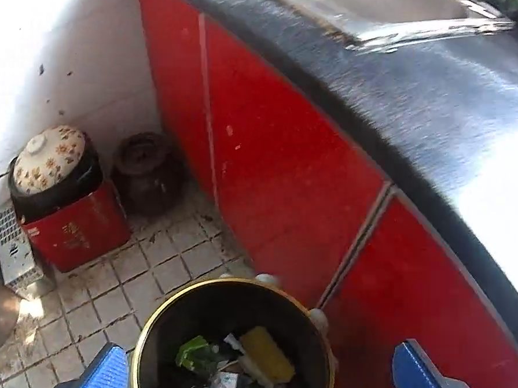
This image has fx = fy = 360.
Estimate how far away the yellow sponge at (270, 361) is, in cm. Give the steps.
Physical size ≈ 10.5 cm
Endpoints: (249, 331), (285, 382)
Size in pixels = √((285 − 249)² + (382 − 331)²) = 62 px
Depth = focal length × physical size / size in pixels = 360 × 10.5 / 62 = 61.0 cm
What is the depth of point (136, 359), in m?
0.393
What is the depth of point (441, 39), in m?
0.309
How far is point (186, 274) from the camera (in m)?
0.997
